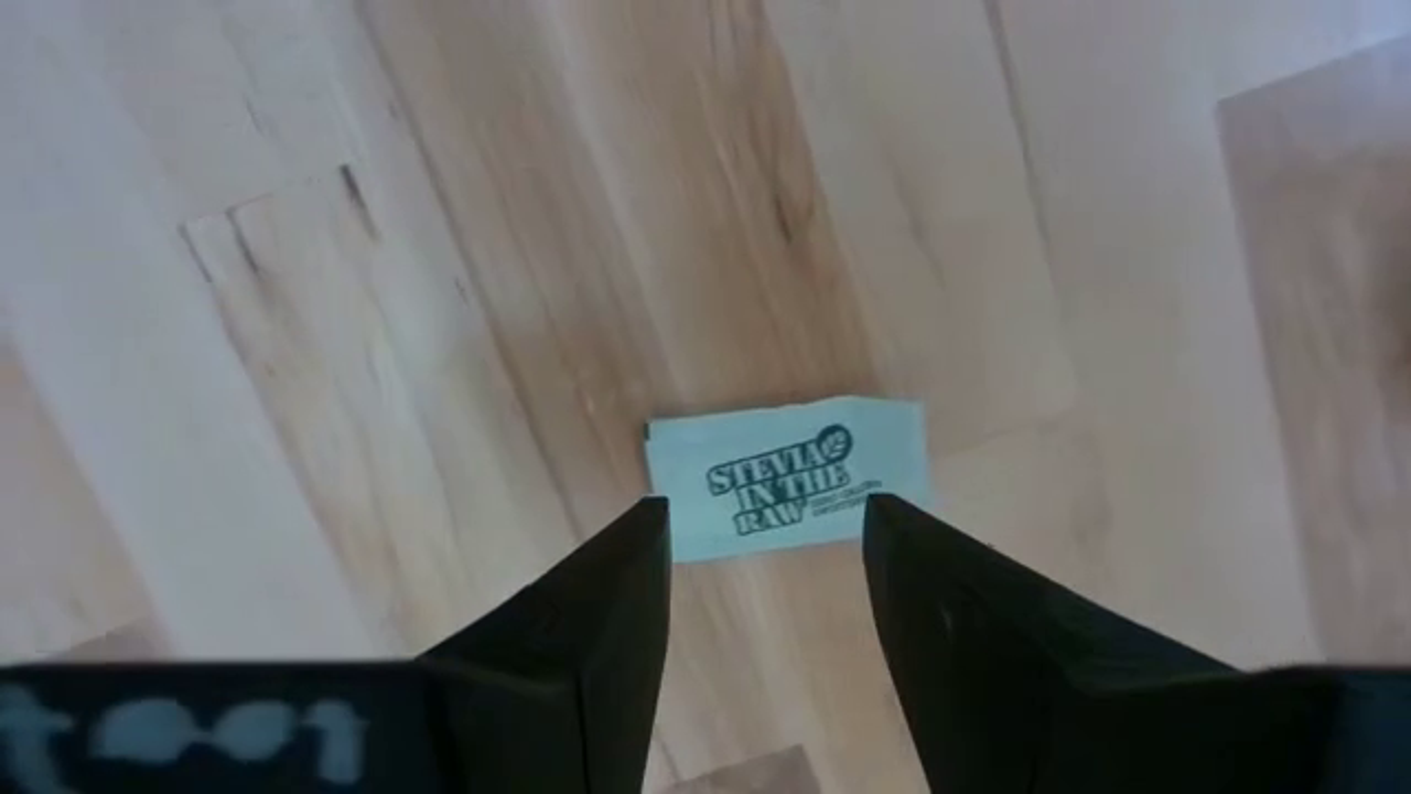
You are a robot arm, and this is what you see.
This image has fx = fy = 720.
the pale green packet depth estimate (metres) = 0.162
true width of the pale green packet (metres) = 0.032
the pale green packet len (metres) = 0.063
